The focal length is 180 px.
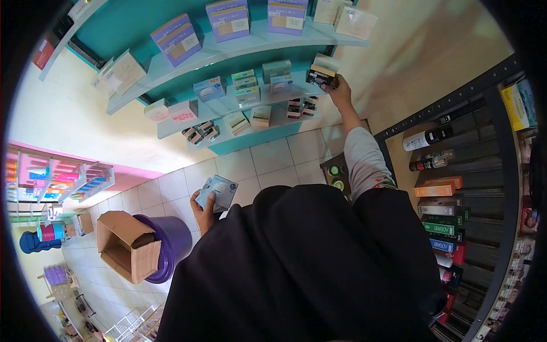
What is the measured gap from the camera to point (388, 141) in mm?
502

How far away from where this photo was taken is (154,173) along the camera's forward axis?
4.249 ft

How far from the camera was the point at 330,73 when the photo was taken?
43.1 centimetres

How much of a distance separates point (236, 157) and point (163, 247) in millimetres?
866

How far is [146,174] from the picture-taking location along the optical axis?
4.197ft

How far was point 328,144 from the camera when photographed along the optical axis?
1.377 m

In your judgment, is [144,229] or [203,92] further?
[144,229]

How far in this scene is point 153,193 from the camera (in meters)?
1.301

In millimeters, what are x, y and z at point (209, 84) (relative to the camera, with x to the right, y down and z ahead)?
(-178, -255, 408)

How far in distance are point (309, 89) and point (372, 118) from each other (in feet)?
3.505

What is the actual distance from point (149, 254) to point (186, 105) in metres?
0.877

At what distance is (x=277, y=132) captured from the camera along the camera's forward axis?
1359mm

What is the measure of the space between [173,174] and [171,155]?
417mm

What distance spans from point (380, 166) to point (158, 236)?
3.756 feet

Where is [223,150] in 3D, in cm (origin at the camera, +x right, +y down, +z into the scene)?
(-39.7, -20.4, 130.3)

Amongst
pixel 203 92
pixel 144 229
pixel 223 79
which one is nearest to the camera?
pixel 203 92

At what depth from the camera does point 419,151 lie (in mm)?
504

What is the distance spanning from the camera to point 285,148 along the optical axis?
137.0cm

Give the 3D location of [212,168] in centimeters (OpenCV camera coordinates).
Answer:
(-49.7, -7.2, 134.8)

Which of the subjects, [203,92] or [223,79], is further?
[223,79]

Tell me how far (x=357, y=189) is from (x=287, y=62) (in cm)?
38.3

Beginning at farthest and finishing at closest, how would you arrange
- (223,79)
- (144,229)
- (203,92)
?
(144,229) > (223,79) > (203,92)
